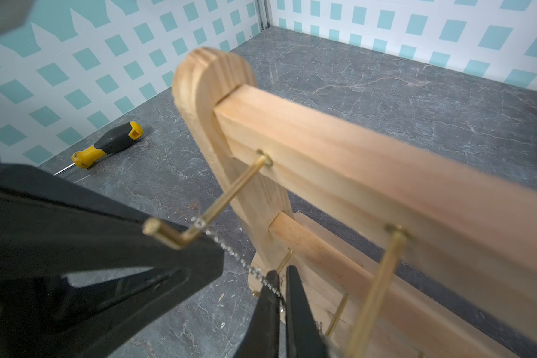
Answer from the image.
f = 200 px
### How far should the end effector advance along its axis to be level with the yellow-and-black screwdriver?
about 10.2 in

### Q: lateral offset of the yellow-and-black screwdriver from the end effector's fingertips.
left 10.6 in

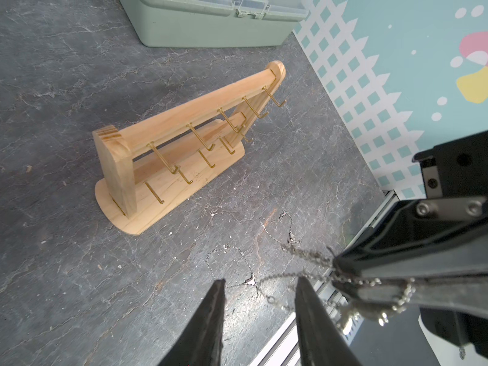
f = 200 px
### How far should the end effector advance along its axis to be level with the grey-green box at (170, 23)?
about 14.9 in

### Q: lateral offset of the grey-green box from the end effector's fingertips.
left 6.2 in

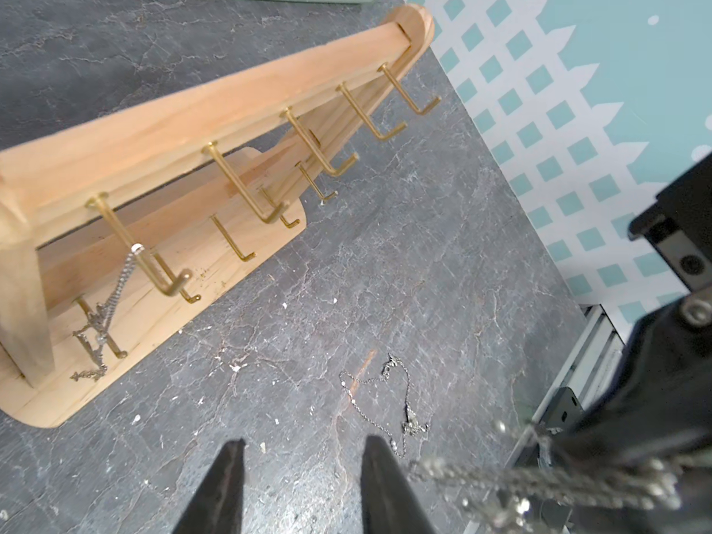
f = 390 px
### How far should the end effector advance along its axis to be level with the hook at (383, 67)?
about 6.2 in

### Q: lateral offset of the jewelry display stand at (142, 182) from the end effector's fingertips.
left 1.9 in

